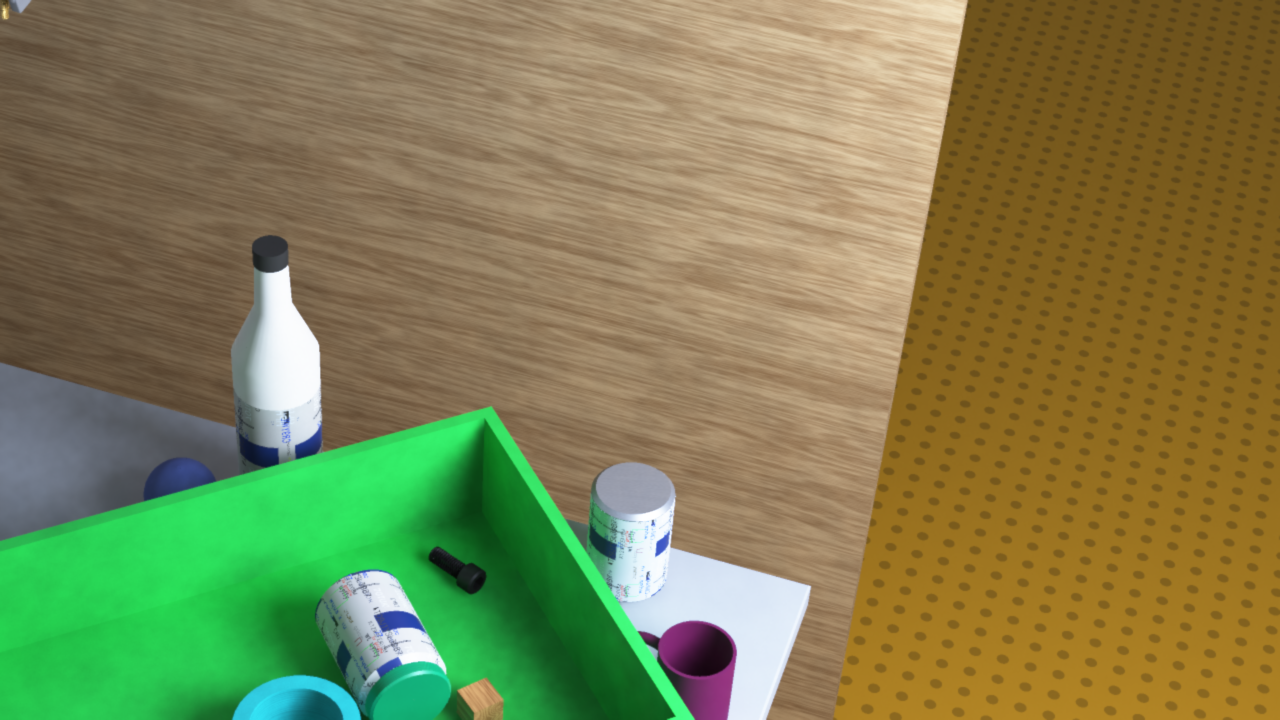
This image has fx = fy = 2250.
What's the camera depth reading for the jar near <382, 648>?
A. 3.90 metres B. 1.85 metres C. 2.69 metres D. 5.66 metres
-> B.
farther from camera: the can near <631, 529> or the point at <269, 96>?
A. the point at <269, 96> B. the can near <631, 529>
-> A.
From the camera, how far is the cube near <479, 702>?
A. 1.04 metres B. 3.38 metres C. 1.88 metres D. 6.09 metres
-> C.
